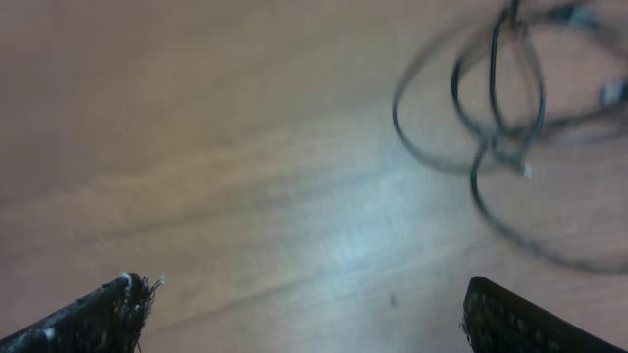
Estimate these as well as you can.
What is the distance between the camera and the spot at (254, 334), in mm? 323
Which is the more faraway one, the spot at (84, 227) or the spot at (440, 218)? spot at (84, 227)
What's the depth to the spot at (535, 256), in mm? 276
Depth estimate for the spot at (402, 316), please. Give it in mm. 293
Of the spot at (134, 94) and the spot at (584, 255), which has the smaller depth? spot at (584, 255)
